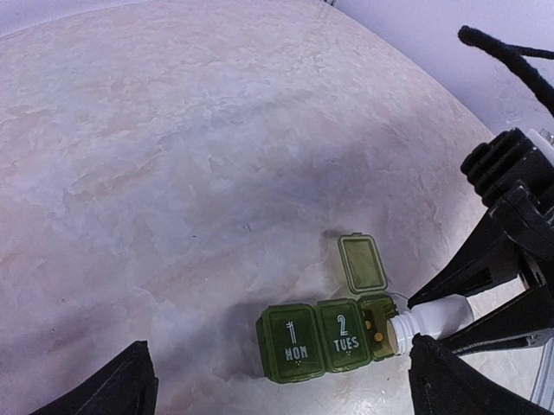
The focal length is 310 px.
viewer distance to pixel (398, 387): 6.5 inches
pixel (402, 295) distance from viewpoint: 8.2 inches
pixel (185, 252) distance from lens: 7.0 inches
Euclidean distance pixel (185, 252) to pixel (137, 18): 13.7 inches
